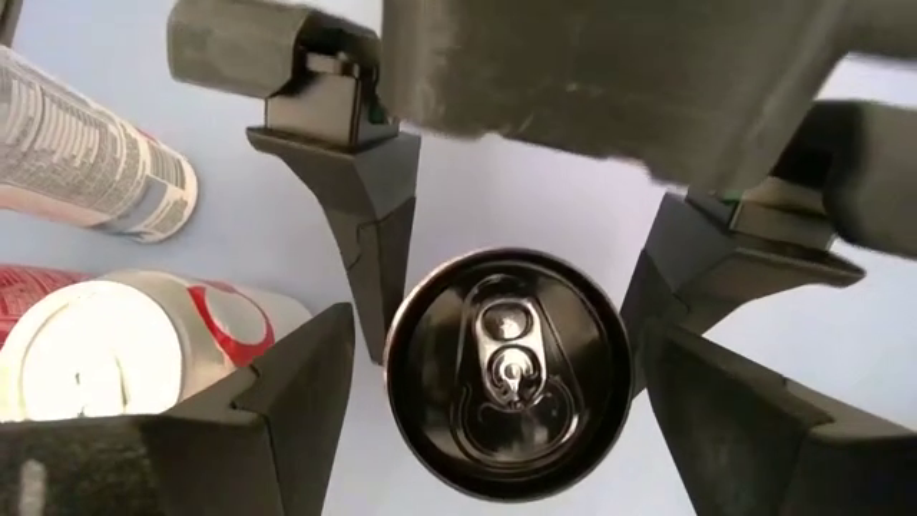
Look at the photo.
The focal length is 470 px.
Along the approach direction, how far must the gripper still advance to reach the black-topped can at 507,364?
2.3 centimetres along the approach axis.
